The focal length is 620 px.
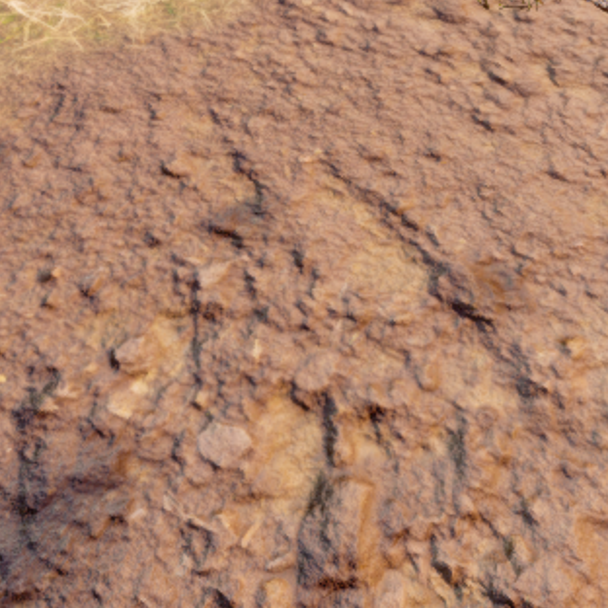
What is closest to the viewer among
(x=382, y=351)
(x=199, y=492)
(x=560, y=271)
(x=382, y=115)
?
(x=199, y=492)

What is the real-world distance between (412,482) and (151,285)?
4.97ft

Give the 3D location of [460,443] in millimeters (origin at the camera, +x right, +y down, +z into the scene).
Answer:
(673, 560, 2814)

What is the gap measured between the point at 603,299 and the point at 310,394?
1.56m

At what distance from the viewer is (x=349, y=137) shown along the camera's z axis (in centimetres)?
369

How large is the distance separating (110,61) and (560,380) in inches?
131

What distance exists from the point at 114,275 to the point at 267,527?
1.40m

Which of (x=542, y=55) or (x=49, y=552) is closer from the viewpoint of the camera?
(x=49, y=552)

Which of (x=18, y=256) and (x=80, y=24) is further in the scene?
(x=80, y=24)

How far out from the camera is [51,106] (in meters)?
3.78

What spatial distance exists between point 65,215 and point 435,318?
2028 mm

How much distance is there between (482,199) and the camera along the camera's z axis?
3.46m

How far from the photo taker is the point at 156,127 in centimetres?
370

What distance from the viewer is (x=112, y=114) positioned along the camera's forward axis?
3759 millimetres

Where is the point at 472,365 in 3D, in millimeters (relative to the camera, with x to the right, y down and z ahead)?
(785, 255, 2983)

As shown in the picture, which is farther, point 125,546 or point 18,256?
point 18,256

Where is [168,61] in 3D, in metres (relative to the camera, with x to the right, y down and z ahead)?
(-0.92, -1.65, 4.00)

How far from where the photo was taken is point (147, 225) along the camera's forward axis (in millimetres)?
3349

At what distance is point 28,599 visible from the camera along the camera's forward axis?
2539mm

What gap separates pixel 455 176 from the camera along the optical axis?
3544 millimetres

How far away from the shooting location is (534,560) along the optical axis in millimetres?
2608

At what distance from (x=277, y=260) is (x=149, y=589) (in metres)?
1.50

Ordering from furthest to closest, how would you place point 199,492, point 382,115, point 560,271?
point 382,115
point 560,271
point 199,492
